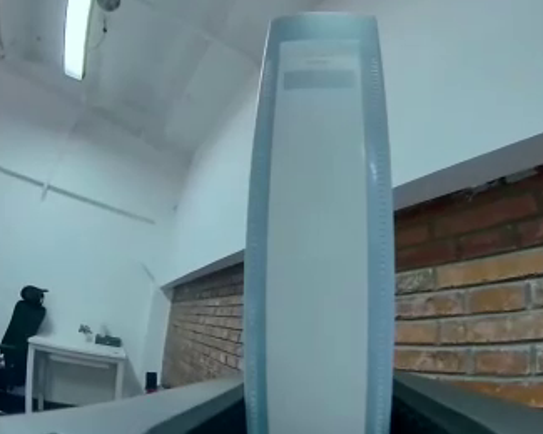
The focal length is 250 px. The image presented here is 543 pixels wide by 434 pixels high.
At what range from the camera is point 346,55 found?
81 mm

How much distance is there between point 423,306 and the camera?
1.486 feet

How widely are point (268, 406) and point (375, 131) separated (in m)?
0.091

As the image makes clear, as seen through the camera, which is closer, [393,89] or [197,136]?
[393,89]

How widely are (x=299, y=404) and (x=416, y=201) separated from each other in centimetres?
55.3

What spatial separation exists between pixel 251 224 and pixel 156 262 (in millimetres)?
3035

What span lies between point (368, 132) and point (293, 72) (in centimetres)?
3.5

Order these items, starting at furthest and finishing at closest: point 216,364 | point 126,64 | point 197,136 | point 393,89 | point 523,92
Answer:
point 197,136 > point 126,64 > point 216,364 > point 393,89 > point 523,92

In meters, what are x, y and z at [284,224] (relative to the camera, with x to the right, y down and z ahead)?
(0.004, 0.002, 0.074)

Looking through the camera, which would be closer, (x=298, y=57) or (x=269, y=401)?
(x=269, y=401)

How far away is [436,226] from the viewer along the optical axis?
0.493 meters

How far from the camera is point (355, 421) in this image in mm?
57

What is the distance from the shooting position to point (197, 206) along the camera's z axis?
6.562ft

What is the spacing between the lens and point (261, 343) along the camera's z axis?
2.69 inches

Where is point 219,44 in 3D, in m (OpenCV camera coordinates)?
(-0.461, -1.396, 1.920)

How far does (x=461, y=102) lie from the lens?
39.9cm

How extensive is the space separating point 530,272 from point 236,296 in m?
1.191

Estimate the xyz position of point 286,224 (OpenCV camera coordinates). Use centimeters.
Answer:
(0.4, 0.2, 7.4)

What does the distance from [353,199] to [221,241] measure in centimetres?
122.6

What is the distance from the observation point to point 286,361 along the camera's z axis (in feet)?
0.216

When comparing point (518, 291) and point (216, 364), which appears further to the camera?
point (216, 364)

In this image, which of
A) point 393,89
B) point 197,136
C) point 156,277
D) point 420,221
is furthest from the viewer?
point 197,136

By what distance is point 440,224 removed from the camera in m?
0.486
